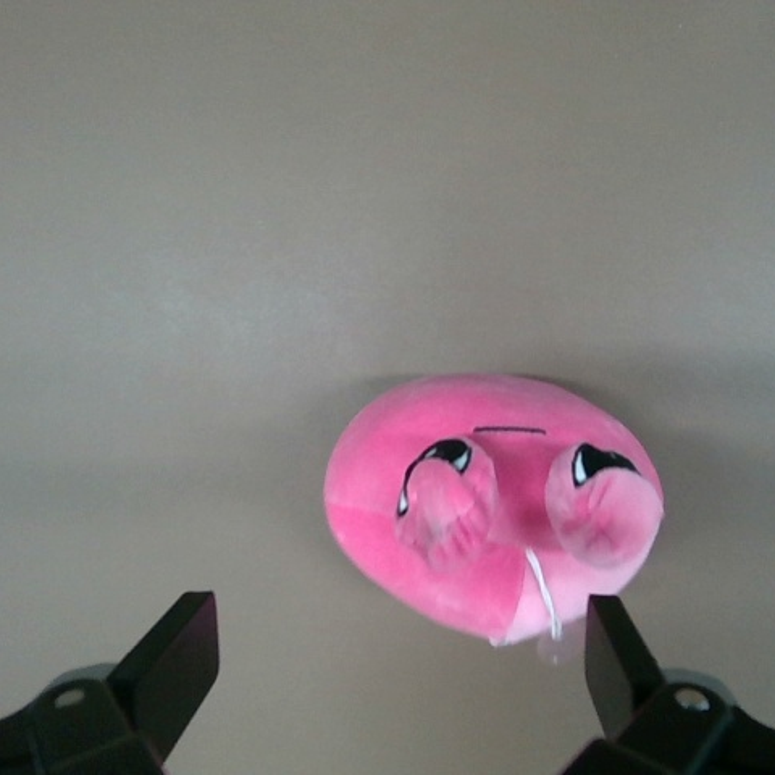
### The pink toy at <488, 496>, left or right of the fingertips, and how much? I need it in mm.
Right 29 millimetres.

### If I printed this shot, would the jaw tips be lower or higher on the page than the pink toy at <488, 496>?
Lower.

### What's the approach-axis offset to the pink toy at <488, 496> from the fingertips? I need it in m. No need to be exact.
About 0.09 metres.

